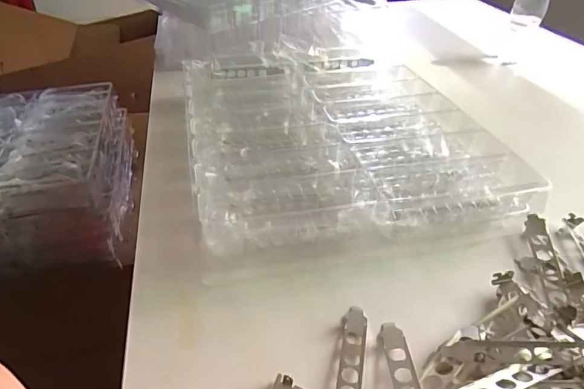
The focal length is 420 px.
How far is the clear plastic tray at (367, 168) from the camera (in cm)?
55.0
